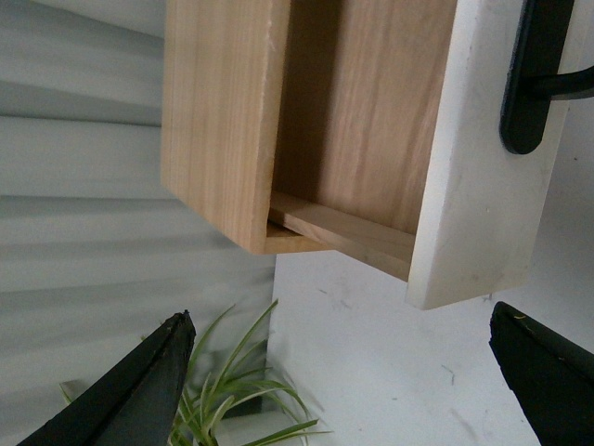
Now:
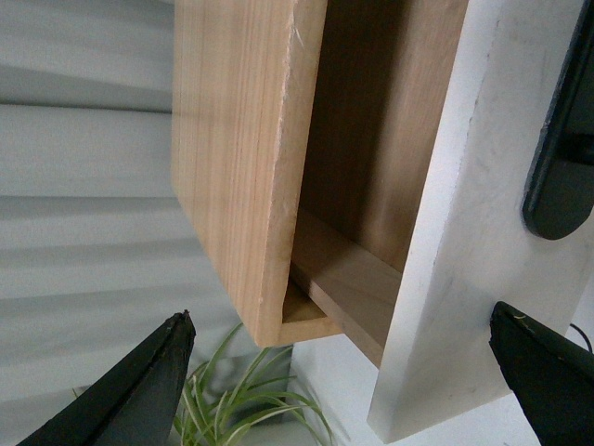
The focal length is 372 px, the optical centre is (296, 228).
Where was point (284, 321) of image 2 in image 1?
[267, 236]
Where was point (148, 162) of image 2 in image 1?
[137, 167]
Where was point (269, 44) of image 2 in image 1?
[253, 51]
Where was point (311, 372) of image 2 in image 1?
[285, 359]
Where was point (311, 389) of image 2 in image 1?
[286, 375]
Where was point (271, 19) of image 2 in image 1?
[254, 36]
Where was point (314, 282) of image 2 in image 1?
[287, 214]
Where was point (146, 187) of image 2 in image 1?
[135, 189]
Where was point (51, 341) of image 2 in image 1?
[44, 335]
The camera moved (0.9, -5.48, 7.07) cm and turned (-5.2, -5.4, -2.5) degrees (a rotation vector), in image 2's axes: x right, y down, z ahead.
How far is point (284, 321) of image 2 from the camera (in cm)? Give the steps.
Same point in image 1: (267, 236)
Lens distortion: small
With the camera's turn undone = (267, 236) rotated by (5.2, 5.4, 2.5) degrees = (303, 202)
Shift in y = 202 − 321 = -119 px
Pixels from centre = 202 − 228 = -26 px
Depth = (focal length × move down − pixels from centre × move ahead) / shift = (372 × (-5.48) − (-26) × 7.07) / (-119) = (-2038.56 − (-183.82)) / (-119) = -1854.74 / (-119) = 15.6 cm
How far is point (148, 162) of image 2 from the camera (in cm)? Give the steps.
Same point in image 1: (137, 167)
Lens distortion: small
With the camera's turn undone = (137, 167) rotated by (5.2, 5.4, 2.5) degrees = (178, 128)
Shift in y = 128 − 162 = -34 px
Pixels from centre = 128 − 228 = -100 px
Depth = (focal length × move down − pixels from centre × move ahead) / shift = (372 × (-5.48) − (-100) × 7.07) / (-34) = (-2038.56 − (-707)) / (-34) = -1331.56 / (-34) = 39.2 cm
